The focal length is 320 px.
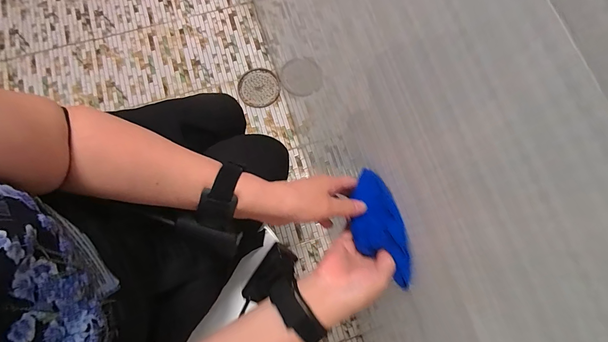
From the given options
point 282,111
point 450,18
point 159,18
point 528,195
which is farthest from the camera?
point 159,18

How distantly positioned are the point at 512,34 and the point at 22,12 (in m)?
1.702

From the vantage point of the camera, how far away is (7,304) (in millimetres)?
172

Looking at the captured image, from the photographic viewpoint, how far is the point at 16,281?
0.600ft

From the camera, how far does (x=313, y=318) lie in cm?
31.4

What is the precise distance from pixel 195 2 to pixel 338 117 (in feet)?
2.426

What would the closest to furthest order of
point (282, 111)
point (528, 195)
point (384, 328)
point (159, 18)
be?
1. point (528, 195)
2. point (384, 328)
3. point (282, 111)
4. point (159, 18)

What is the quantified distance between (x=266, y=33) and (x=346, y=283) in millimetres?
1085

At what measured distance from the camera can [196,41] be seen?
3.887ft

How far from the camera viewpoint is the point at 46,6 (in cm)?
124.3

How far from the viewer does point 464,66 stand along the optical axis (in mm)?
228

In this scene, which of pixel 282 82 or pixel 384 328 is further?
pixel 282 82

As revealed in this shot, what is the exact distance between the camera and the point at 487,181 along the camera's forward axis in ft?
0.790

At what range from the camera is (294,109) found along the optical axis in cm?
111.0

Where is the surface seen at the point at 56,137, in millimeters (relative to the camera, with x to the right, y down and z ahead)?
(-205, -28, 264)

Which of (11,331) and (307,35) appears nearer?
(11,331)

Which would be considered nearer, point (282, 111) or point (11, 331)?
point (11, 331)

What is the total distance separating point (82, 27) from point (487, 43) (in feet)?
4.788

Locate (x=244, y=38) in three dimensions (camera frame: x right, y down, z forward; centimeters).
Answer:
(-22.5, -49.8, 119.5)

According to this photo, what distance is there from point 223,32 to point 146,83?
1.117 ft

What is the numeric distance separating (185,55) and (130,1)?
13.51 inches

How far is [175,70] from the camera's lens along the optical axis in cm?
115.0

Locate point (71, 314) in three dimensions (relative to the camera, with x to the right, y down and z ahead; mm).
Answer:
(-151, 93, 207)
